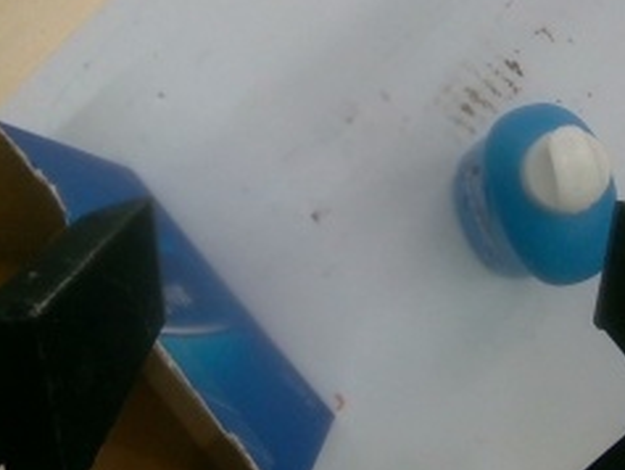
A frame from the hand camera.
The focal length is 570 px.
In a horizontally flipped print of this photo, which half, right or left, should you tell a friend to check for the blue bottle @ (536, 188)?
Left
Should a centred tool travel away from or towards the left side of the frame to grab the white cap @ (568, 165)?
Away from
